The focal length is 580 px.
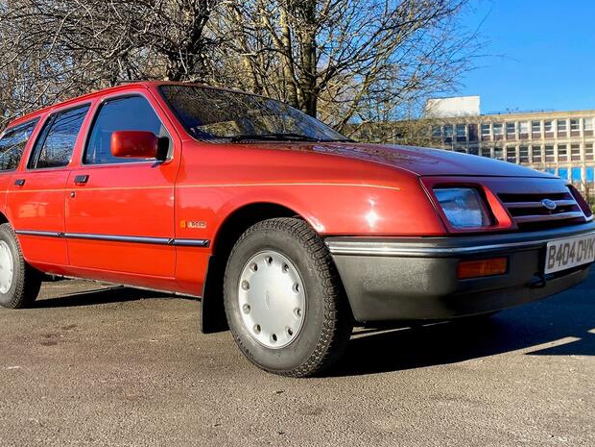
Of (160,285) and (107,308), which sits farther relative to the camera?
(107,308)

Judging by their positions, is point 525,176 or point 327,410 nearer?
point 327,410

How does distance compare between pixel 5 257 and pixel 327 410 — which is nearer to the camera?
pixel 327 410

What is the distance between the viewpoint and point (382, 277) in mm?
2593

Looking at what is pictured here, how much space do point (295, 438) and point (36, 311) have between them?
11.4ft

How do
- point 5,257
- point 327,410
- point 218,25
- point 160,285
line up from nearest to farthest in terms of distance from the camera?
point 327,410
point 160,285
point 5,257
point 218,25

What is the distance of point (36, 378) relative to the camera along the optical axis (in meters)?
3.01

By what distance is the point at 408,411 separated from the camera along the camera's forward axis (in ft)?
8.27

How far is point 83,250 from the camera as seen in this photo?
13.4 feet

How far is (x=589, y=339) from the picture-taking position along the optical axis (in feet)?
12.7

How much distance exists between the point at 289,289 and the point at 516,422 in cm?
115

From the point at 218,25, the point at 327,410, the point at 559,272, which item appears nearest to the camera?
the point at 327,410

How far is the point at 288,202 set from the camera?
286 centimetres

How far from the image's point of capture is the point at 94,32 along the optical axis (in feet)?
24.1

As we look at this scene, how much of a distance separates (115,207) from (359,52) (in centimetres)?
683

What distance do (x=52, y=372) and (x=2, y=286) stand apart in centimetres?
238

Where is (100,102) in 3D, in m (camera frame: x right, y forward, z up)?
(-1.46, 4.25, 0.90)

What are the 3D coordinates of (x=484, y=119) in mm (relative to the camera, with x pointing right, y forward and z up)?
(21846, 68602, 12158)

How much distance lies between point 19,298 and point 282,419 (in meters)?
3.41

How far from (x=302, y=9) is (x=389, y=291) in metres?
7.00

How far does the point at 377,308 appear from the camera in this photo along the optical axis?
2631 mm

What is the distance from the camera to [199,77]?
8.08m

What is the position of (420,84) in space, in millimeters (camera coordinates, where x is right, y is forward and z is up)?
(2250, 10644, 2544)
